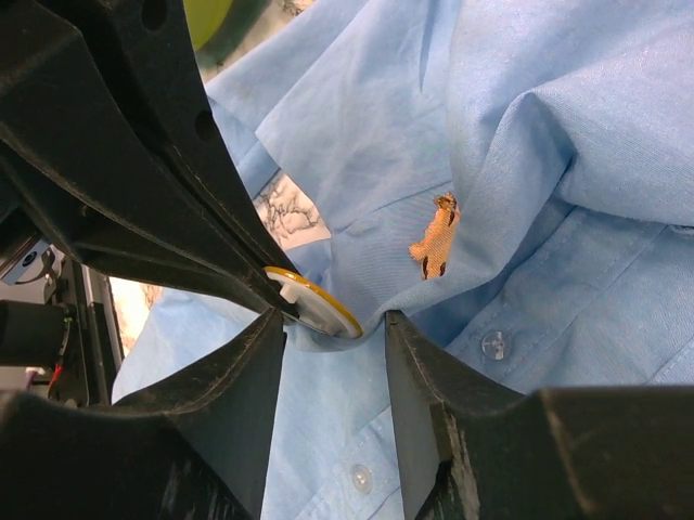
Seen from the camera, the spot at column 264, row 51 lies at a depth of 0.247 metres.
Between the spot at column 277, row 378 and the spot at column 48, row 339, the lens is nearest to the spot at column 277, row 378.
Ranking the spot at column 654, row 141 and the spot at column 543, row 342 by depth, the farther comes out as the spot at column 543, row 342.
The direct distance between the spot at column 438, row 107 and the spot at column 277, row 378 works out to 0.134 metres.
